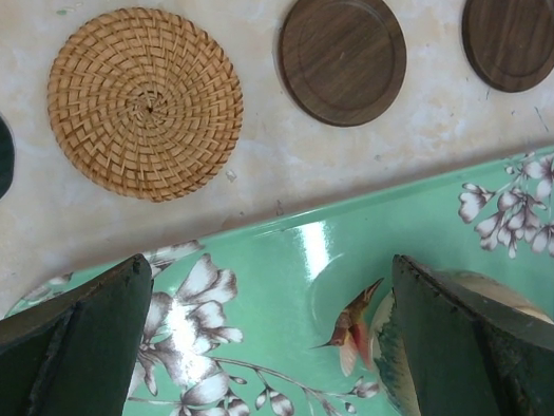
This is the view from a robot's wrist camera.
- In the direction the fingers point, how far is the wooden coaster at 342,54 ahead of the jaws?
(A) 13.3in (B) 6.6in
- B
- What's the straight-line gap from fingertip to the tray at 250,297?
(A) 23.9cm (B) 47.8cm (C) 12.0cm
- C
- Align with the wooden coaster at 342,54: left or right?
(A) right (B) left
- A
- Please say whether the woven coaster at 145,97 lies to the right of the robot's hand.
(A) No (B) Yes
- A
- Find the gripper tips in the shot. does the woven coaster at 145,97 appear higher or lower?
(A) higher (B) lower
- A
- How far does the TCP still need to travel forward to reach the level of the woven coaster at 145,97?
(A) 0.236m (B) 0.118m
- B
